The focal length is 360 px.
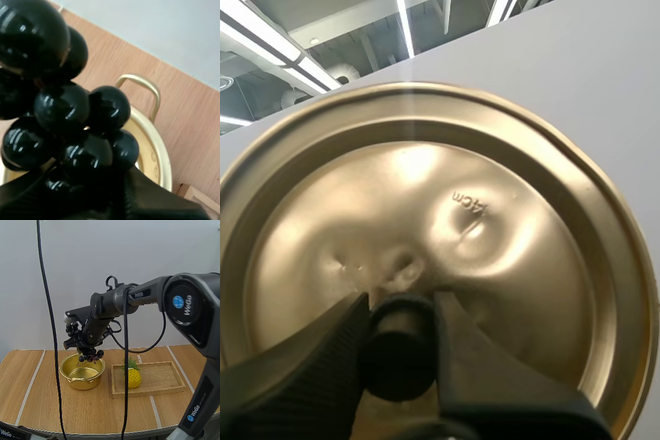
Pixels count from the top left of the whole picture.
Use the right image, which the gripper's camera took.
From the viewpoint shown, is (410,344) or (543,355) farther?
(543,355)

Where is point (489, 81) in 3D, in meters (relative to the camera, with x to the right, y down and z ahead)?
(0.045, -0.126, 0.325)

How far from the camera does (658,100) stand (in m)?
0.324

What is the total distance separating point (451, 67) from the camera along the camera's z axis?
0.325 meters

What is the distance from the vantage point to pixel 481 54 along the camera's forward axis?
1.077 ft

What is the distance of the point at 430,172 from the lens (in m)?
0.155

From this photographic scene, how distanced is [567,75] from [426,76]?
131mm

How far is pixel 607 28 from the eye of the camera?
13.10 inches

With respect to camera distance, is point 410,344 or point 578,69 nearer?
point 410,344

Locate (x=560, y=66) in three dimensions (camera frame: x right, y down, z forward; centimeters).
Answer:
(11.2, -14.3, 32.9)

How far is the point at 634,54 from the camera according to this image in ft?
1.079

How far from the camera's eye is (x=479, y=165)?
15.5 cm

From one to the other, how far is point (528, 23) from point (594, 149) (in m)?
0.136

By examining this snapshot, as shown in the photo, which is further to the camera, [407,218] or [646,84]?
[646,84]

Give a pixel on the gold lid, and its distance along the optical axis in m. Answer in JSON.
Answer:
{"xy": [489, 238], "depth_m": 0.152}

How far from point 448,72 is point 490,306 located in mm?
243

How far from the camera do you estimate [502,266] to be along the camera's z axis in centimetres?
15.0

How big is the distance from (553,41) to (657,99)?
0.110m
